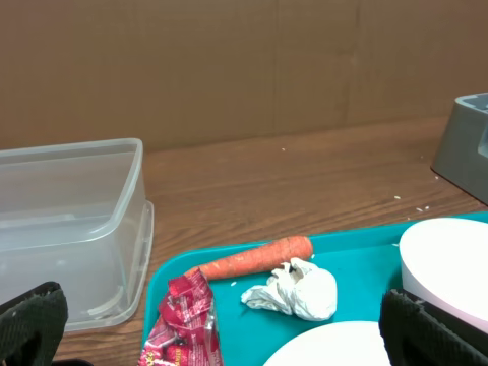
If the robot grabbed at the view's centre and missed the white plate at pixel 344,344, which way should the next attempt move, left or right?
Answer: right
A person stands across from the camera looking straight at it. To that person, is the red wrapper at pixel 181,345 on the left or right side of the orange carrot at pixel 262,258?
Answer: right
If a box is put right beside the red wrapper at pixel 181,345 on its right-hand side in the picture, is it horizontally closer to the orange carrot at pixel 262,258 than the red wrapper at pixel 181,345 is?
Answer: yes
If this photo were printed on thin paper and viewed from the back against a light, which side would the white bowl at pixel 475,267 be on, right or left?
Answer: left
